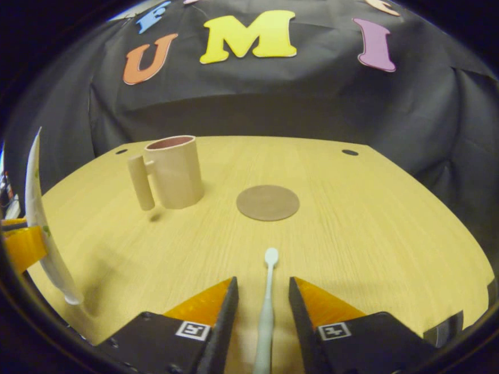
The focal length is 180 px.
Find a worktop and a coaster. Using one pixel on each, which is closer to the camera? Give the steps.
Worktop: pixel (367, 228), depth ≈ 20.3 cm
Coaster: pixel (267, 202), depth ≈ 25.1 cm
Compare the depths: 20.3 < 25.1
Closer: worktop
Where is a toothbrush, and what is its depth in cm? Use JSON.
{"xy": [265, 324], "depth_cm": 10.4}
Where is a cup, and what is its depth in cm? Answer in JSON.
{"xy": [174, 171], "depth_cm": 19.9}
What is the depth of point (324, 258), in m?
0.17
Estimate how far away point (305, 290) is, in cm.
11.2
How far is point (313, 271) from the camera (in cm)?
15.3
